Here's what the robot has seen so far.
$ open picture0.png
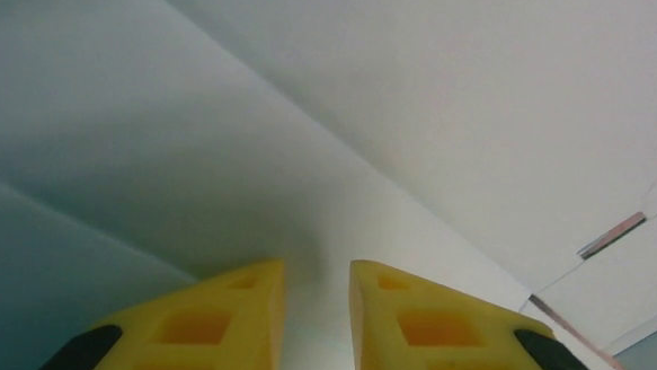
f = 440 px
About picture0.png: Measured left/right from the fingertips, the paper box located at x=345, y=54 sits 0.5 cm to the right.
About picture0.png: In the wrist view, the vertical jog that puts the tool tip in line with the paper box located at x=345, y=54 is 4.6 cm up.
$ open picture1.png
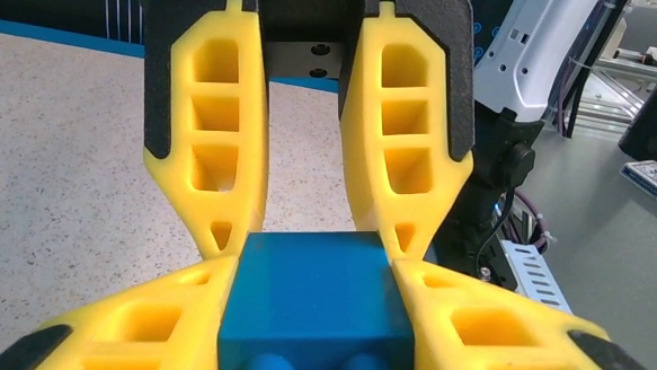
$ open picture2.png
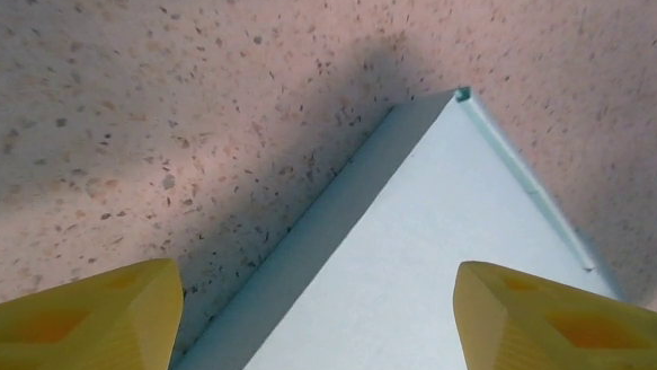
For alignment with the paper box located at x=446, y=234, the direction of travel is right.
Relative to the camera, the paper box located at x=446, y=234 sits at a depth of 15.2 cm.
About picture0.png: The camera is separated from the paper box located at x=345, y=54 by 8.3 cm.
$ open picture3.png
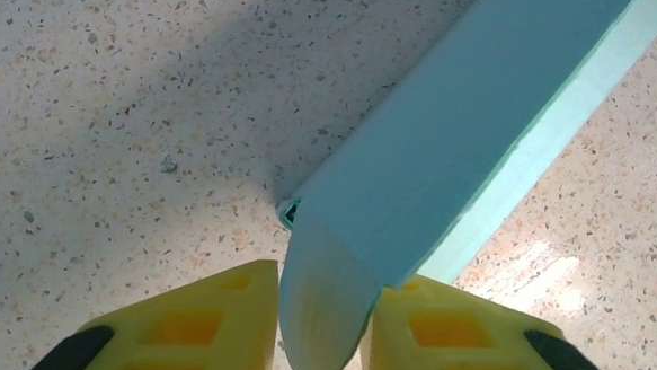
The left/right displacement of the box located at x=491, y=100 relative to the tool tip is 3.8 cm to the right.
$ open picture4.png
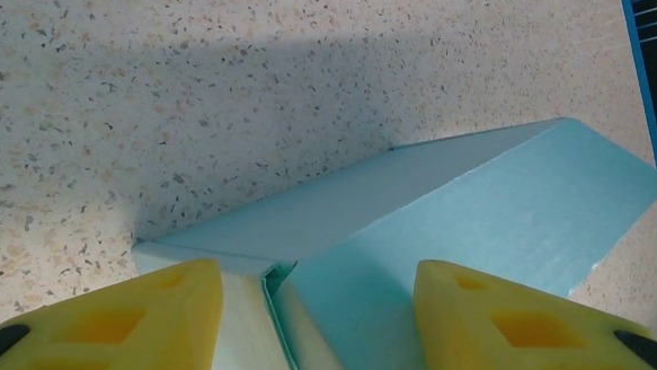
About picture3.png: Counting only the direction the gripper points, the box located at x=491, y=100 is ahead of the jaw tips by 2.1 cm.
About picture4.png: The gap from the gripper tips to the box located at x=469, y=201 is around 5.2 cm.
